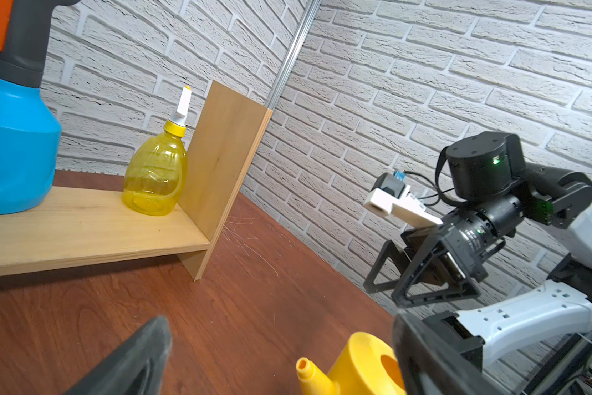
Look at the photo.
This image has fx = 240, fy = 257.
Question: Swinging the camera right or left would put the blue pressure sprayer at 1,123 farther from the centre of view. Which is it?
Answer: right

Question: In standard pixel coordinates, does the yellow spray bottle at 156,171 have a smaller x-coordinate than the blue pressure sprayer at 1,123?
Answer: no

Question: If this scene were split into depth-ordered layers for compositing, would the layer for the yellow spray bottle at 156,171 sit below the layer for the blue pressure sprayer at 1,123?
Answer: yes

